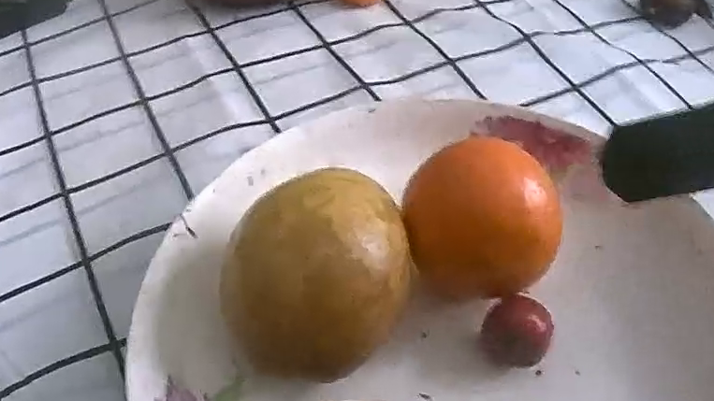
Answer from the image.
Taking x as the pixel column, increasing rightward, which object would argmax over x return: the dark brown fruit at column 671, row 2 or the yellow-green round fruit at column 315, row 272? the dark brown fruit
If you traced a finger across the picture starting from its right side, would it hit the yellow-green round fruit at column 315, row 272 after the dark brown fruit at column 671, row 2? yes
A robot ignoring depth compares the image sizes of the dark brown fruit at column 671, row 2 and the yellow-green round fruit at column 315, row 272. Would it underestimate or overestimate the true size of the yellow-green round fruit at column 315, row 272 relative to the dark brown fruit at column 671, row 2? overestimate
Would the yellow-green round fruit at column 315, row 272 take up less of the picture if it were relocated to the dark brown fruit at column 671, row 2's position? yes
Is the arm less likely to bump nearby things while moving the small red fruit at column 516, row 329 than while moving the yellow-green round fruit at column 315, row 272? yes
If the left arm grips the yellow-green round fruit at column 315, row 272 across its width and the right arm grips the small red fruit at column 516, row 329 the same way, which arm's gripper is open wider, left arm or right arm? left arm
